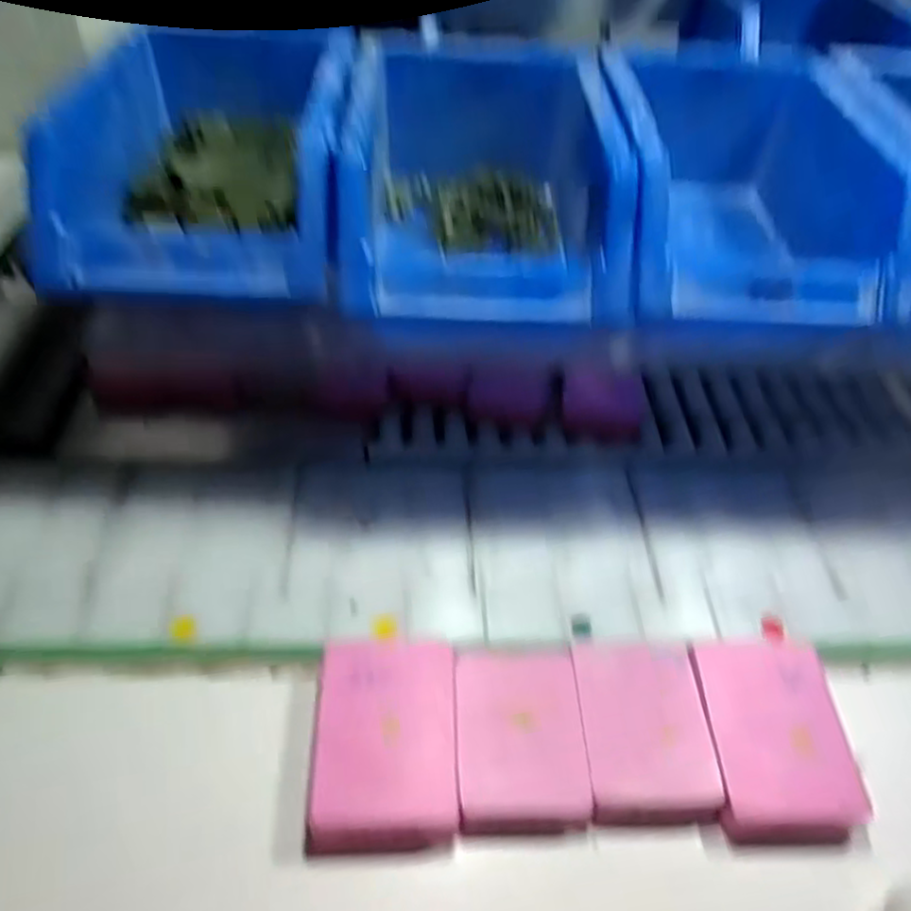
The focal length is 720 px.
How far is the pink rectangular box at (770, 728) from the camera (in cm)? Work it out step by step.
Opposite edges: (765, 639), (802, 842)
Actual size ≈ 9.0 cm
Size in pixels = √((802 - 765)² + (842 - 639)²) = 206 px
Distance from the camera = focal length · actual size / size in pixels = 720 · 9.0 / 206 = 31.5 cm
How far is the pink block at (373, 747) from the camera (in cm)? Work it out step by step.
Opposite edges: (382, 642), (382, 851)
Actual size ≈ 8.9 cm
Size in pixels = 851 - 642 = 209 px
Distance from the camera = focal length · actual size / size in pixels = 720 · 8.9 / 209 = 30.7 cm
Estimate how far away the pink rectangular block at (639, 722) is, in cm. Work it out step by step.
Opposite edges: (648, 643), (648, 823)
Actual size ≈ 7.9 cm
Size in pixels = 823 - 643 = 180 px
Distance from the camera = focal length · actual size / size in pixels = 720 · 7.9 / 180 = 31.6 cm
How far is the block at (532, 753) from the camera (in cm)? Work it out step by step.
Opposite edges: (524, 651), (524, 833)
Actual size ≈ 7.8 cm
Size in pixels = 833 - 651 = 182 px
Distance from the camera = focal length · actual size / size in pixels = 720 · 7.8 / 182 = 30.9 cm
